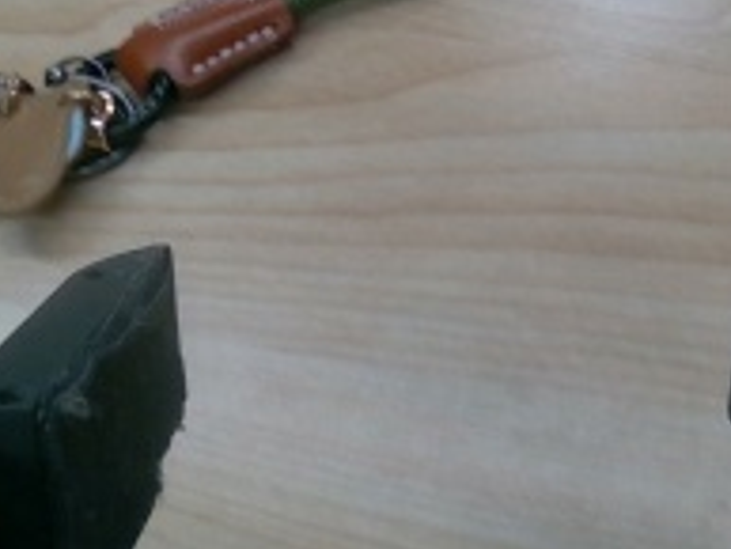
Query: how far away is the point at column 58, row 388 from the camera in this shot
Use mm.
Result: approx. 70 mm
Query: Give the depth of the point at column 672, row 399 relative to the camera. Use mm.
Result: approx. 150 mm
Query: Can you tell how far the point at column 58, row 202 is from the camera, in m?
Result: approx. 0.181 m
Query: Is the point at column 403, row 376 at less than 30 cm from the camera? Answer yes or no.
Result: yes
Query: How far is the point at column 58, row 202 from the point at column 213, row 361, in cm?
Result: approx. 5.4 cm
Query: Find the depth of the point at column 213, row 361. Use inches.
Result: approx. 6.3 in
